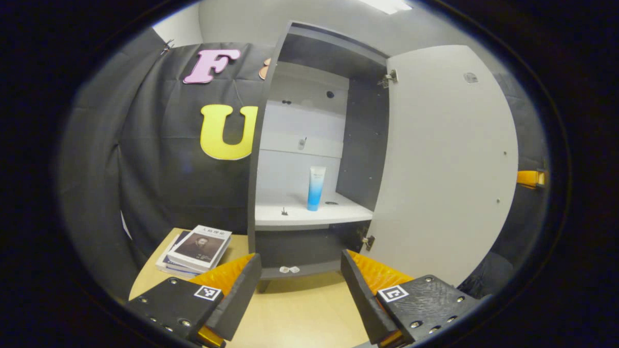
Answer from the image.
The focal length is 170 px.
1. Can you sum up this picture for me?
A two-fingered gripper faces an open grey cabinet with a tube standing inside, next to some books and a black cloth backdrop with colourful letters.
2. Compare the depth of the dark cabinet @ <266, 145> and the point @ <333, 213>. Which is farther?
dark cabinet
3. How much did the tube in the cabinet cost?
The photo doesn't show what it cost.
4. Could you check which is nearer to the camera, the point at <287, 269> or the point at <434, 155>?
point at <434, 155>
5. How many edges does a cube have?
Twelve edges.
6. Check whether the distance from the camera to the point at <421, 107> exceeds 630 millimetres. Write 1 for yes and 0 for no.
0
7. Which object, the blue-and-white tube @ <316, 187> or the point at <266, 216>, has more distance to the camera?
blue-and-white tube @ <316, 187>
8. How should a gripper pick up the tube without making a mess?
Gently, around its sides, without squeezing hard.
